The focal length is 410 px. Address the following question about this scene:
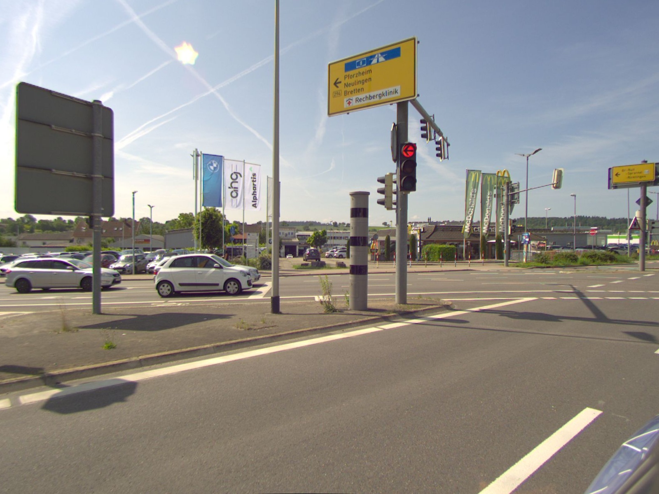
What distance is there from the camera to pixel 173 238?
76752 mm

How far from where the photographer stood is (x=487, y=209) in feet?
145

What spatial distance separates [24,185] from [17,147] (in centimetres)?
79

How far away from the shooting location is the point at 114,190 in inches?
414

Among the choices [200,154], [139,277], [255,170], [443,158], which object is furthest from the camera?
[255,170]

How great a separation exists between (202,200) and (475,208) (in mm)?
27251

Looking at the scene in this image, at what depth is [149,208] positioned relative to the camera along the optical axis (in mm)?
43042

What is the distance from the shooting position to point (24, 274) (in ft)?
57.0

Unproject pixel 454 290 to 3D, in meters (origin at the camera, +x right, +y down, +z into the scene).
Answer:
(4.24, 1.44, 14.22)

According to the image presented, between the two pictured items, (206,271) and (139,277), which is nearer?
(206,271)

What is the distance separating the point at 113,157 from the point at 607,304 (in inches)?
523

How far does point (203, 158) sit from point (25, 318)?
19.6m

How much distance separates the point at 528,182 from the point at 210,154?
24.3 m

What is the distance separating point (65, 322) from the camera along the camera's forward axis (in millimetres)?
8673

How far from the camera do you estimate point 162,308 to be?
1097 cm

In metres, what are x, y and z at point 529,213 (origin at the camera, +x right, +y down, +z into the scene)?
(15.57, -2.53, 32.93)

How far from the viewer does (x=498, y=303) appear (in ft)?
35.3

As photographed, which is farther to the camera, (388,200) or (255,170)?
(255,170)

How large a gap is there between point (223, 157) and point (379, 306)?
23066mm

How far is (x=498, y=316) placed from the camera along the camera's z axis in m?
8.77

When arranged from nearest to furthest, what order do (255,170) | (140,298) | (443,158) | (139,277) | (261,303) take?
(261,303) < (140,298) < (443,158) < (139,277) < (255,170)

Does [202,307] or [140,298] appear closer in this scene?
[202,307]

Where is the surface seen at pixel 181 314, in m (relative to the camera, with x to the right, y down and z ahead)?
(-3.45, 1.51, 9.34)
